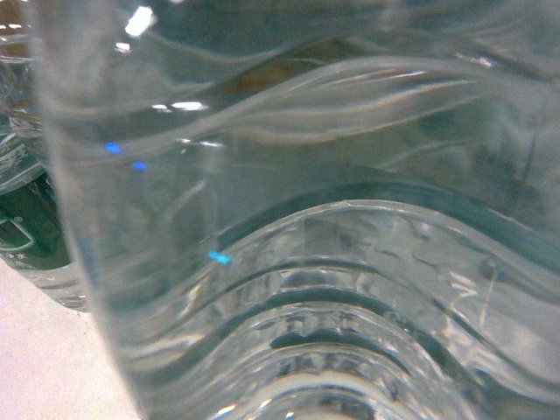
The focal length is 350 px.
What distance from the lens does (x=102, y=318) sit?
0.754ft

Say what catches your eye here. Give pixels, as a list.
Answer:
- clear ribbed water bottle (289, 262)

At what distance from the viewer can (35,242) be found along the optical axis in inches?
6.03
